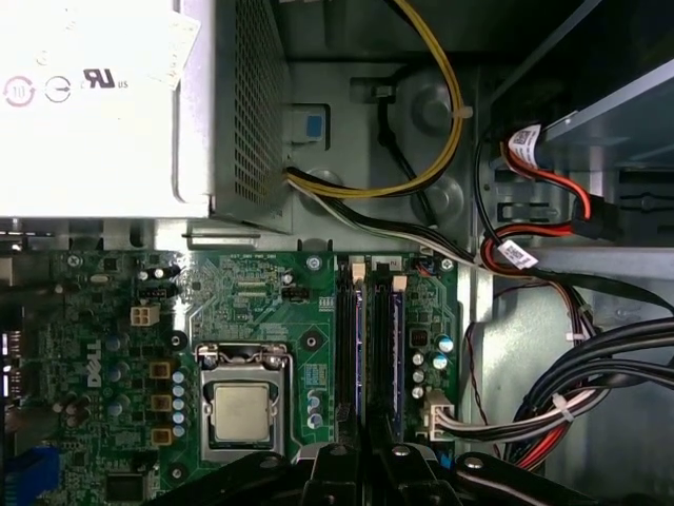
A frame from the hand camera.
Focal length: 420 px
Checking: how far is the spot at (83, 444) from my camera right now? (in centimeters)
approximately 23.1 cm
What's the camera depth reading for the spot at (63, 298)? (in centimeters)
approximately 23.0 cm
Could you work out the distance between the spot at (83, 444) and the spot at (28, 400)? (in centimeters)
approximately 3.9 cm
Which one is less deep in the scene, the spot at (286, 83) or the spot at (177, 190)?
the spot at (177, 190)
